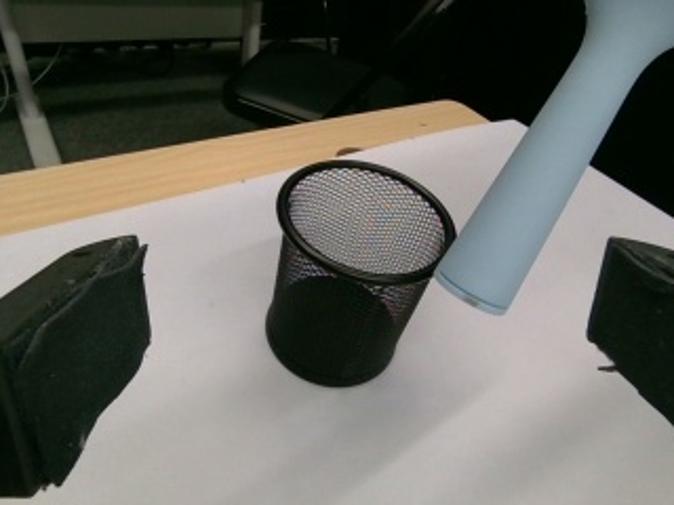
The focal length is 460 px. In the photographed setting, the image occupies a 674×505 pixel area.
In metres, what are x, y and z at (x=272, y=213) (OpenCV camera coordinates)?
(-0.051, -0.031, 0.364)

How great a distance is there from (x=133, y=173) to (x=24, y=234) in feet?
0.388

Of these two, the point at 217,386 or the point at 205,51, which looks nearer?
the point at 217,386

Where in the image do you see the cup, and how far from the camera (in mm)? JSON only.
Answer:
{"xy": [357, 274], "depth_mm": 197}

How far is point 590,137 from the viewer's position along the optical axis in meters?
0.152

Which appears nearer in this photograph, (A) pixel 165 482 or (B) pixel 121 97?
(A) pixel 165 482

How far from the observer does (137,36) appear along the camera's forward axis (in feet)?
4.888

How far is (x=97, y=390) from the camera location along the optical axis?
75mm

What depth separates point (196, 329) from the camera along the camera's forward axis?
0.900 feet

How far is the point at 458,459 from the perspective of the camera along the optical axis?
0.247m

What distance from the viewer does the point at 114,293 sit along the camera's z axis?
7.9cm

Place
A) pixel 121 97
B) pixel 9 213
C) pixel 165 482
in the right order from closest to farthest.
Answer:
pixel 165 482
pixel 9 213
pixel 121 97

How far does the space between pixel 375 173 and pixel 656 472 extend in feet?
0.786

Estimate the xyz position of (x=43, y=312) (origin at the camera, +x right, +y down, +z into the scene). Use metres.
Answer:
(-0.041, 0.008, 0.064)

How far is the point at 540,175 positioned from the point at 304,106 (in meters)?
0.883

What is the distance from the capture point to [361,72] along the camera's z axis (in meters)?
1.165

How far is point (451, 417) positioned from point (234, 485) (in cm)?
12.6

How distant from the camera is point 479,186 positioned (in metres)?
0.454
